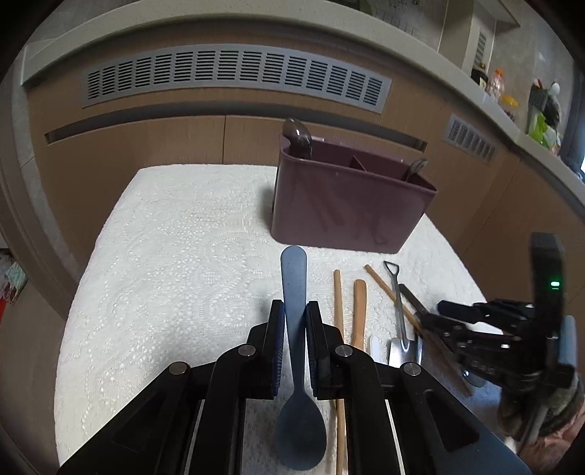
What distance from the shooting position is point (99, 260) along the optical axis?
0.607ft

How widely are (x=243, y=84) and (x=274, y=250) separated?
28.1 cm

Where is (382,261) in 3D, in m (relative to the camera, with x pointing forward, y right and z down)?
(0.274, 0.114, 0.018)

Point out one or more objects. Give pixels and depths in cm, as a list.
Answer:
- blue spoon [296, 365]: 11.8 cm
- dark red bin [351, 205]: 22.6 cm
- shiny handle [417, 168]: 25.9 cm
- wooden spoon [360, 307]: 21.2 cm
- white lacy cloth [176, 256]: 21.6 cm
- dark spoon [298, 137]: 23.4 cm

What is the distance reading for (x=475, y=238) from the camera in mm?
644

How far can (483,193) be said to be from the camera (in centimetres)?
56.6

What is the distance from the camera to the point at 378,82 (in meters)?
0.316

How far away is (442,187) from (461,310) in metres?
0.481

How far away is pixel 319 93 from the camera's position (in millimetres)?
325

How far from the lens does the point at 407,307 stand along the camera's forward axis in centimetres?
22.6

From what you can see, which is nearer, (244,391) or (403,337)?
(244,391)

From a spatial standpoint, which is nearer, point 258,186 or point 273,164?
point 258,186

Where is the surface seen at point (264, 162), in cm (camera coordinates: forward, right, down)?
(40.9, -5.5, -16.2)

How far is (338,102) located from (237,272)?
0.341 m

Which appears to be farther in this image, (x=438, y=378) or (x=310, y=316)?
(x=438, y=378)

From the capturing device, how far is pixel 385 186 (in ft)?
0.689

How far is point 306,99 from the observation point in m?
0.331

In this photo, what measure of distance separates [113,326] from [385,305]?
0.893 ft
